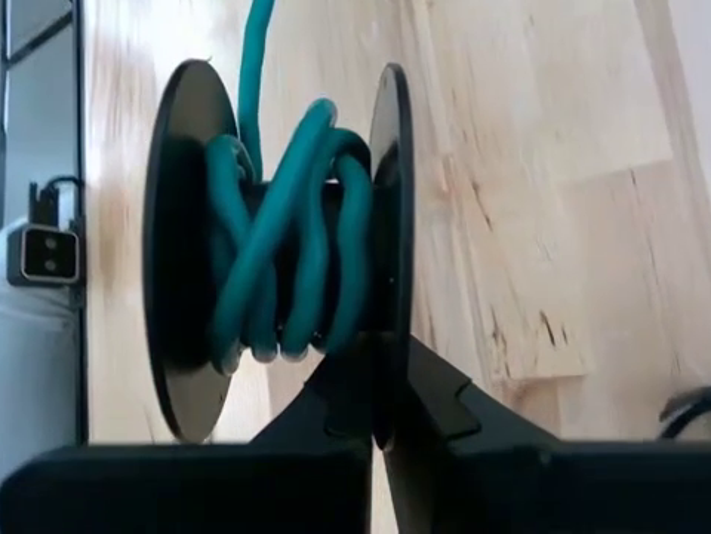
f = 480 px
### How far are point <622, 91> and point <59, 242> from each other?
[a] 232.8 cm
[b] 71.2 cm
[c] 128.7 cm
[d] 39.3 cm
[d]

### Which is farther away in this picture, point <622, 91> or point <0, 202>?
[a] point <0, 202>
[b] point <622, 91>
[a]

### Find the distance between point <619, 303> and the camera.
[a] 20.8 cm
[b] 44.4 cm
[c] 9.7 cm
[a]

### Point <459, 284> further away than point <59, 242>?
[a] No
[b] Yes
[a]

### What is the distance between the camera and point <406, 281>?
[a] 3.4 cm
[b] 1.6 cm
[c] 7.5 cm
[c]

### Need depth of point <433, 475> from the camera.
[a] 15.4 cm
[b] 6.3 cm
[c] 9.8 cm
[b]

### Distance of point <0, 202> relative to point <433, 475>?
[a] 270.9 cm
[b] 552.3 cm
[a]

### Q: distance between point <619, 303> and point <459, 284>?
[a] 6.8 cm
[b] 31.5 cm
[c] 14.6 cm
[a]

